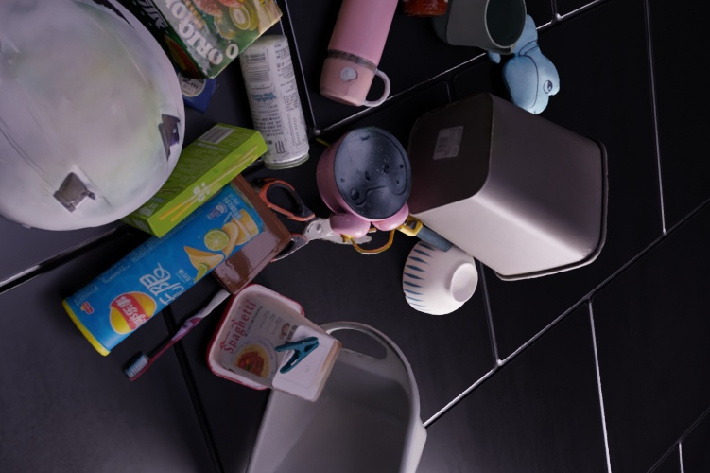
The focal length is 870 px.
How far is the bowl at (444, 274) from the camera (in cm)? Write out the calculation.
Opposite edges: (402, 278), (478, 278)
Physical size ≈ 10.9 cm
Apparent size = 478 - 402 = 76 px
Distance = focal length · physical size / apparent size = 870 · 10.9 / 76 = 124.8 cm
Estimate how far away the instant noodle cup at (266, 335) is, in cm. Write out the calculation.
Opposite edges: (219, 323), (330, 373)
Physical size ≈ 14.2 cm
Apparent size = √((330 - 219)² + (373 - 323)²) = 122 px
Distance = focal length · physical size / apparent size = 870 · 14.2 / 122 = 101.3 cm
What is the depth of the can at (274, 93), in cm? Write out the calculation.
Opposite edges: (260, 37), (289, 168)
Physical size ≈ 15.4 cm
Apparent size = √((289 - 260)² + (168 - 37)²) = 134 px
Distance = focal length · physical size / apparent size = 870 · 15.4 / 134 = 100.0 cm
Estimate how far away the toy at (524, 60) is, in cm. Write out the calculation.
Opposite edges: (527, 15), (538, 113)
Physical size ≈ 14.7 cm
Apparent size = √((538 - 527)² + (113 - 15)²) = 99 px
Distance = focal length · physical size / apparent size = 870 · 14.7 / 99 = 129.2 cm
